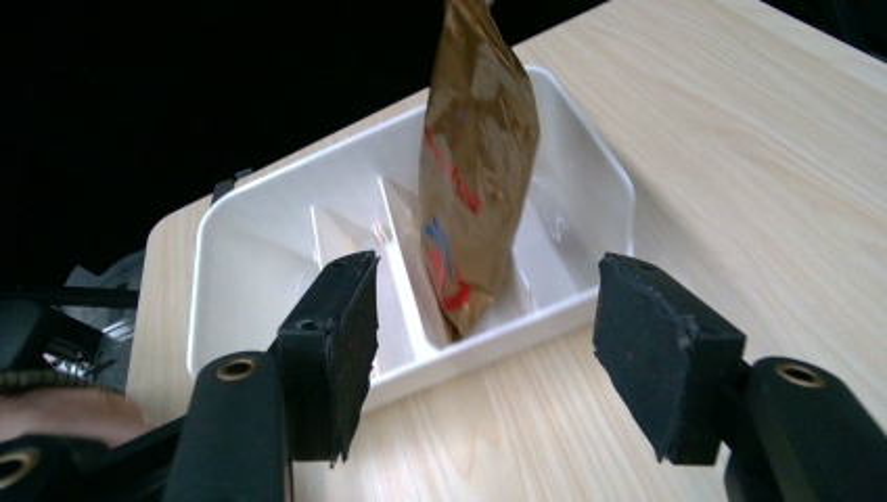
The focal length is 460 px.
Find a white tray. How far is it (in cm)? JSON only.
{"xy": [331, 208], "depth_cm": 32.1}
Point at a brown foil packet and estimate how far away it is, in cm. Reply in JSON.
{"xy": [482, 120], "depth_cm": 19.8}
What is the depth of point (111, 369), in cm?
132.1
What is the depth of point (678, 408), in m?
0.07
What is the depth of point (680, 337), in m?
0.07
